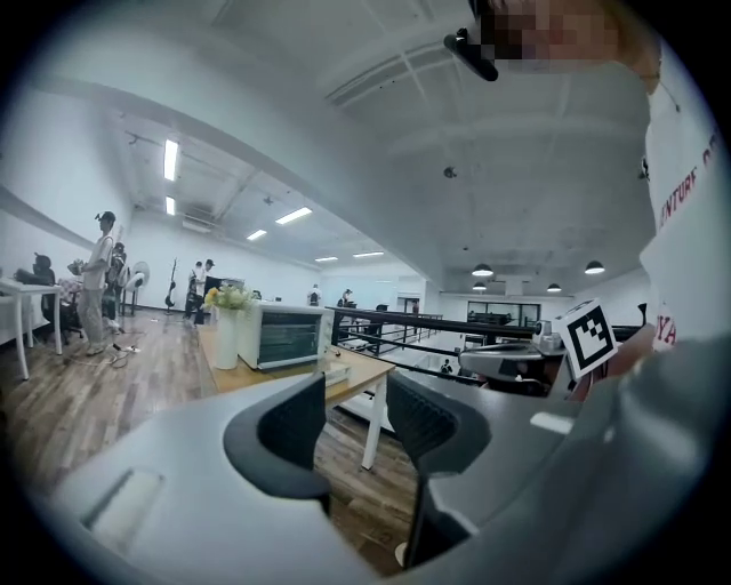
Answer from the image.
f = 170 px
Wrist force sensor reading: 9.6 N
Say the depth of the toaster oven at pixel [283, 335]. Approximately 2.3 feet.
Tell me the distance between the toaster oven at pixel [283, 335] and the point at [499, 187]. About 13.2 feet, straight-line.
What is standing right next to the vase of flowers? A white toaster oven
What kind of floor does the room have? Wood-look plank flooring
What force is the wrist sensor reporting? 9.6 N
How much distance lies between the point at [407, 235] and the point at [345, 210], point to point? I'd say 5.8 feet.
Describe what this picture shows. A fisheye view from a gripper with dark jaws shows a large white room with a wooden table holding a small oven and a vase of flowers, with several people around.
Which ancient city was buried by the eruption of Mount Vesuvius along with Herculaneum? Pompeii
